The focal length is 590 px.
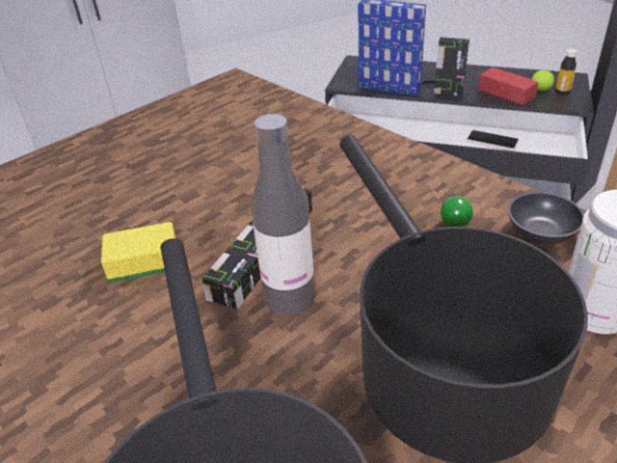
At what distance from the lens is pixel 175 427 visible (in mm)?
467

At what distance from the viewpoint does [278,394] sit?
0.459m

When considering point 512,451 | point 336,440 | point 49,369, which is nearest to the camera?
point 336,440

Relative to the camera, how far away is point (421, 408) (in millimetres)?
494

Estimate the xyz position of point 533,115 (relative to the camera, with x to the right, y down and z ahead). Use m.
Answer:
(0.711, -0.367, 1.844)

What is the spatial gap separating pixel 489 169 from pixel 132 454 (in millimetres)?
1434

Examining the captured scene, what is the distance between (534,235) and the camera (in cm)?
72.2

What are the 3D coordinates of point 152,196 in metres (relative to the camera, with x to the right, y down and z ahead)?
(-0.229, -0.052, 0.884)

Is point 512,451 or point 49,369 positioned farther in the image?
point 49,369

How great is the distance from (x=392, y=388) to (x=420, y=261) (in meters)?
0.161

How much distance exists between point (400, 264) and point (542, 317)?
0.154 m

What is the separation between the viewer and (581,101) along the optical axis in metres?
1.801

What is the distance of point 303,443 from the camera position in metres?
0.486

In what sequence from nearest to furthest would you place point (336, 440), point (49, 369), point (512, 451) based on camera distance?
point (336, 440), point (512, 451), point (49, 369)

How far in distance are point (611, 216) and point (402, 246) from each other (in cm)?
20.3

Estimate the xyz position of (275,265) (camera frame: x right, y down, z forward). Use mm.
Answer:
(-35, 36, 635)

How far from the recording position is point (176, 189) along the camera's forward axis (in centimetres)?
89.4

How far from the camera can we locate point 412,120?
77.22 inches

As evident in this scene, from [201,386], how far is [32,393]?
0.252 m

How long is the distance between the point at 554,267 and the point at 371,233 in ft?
0.907

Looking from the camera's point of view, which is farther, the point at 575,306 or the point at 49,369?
the point at 49,369

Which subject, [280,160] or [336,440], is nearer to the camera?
[336,440]

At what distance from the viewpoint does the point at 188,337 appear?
49.8cm
